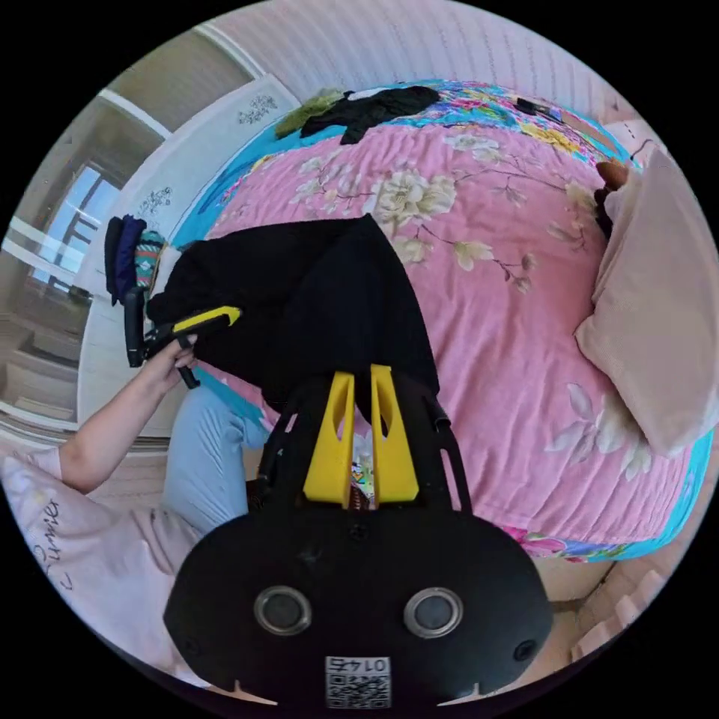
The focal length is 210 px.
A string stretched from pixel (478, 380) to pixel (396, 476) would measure 22 cm.
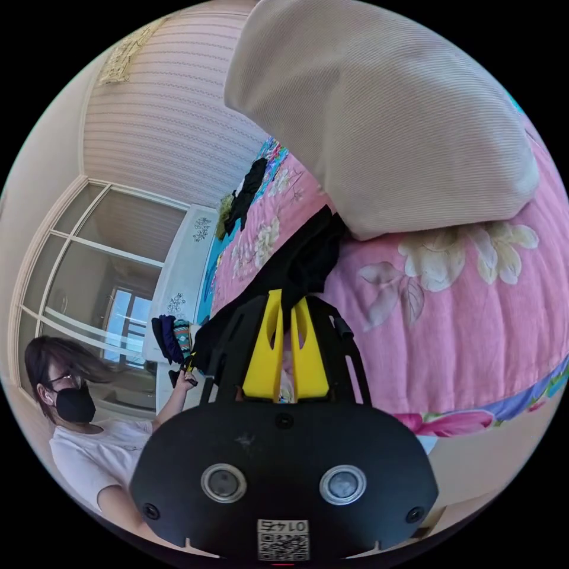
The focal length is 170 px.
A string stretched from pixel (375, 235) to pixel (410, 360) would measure 17 cm.
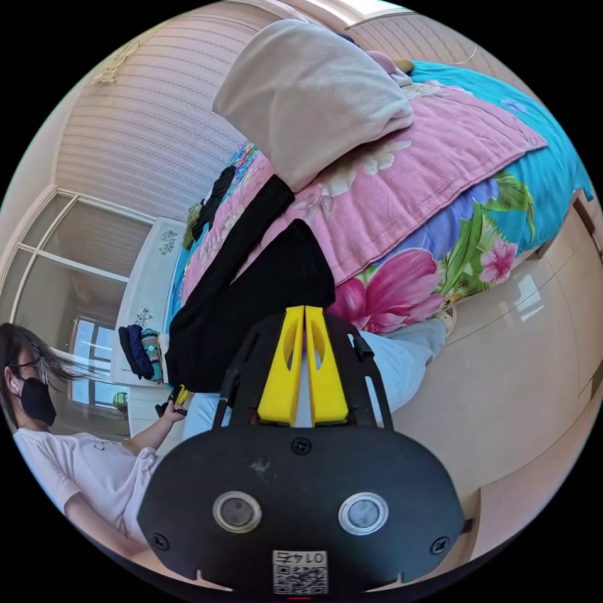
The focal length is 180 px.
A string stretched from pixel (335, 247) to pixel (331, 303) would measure 9 cm.
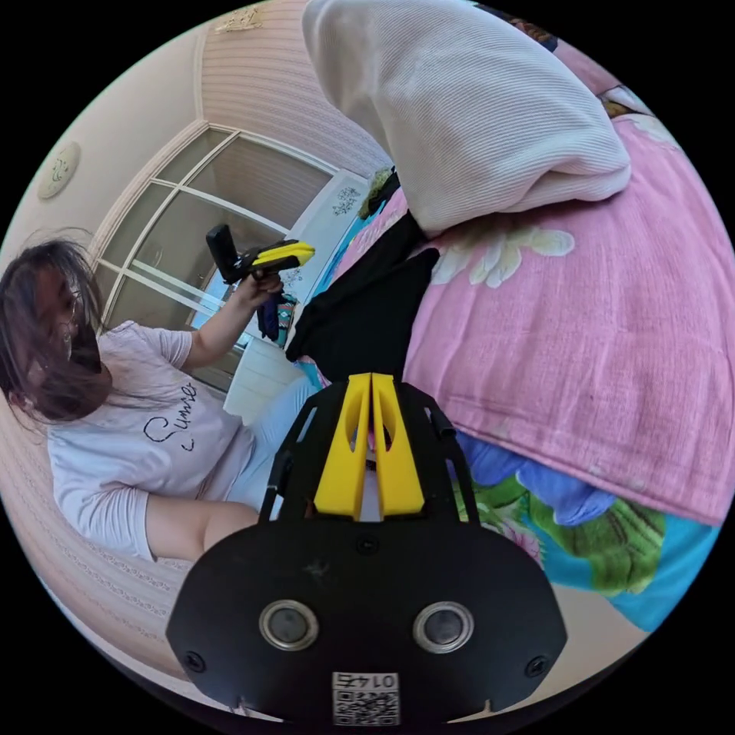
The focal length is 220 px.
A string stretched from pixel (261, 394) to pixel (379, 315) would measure 199 cm.
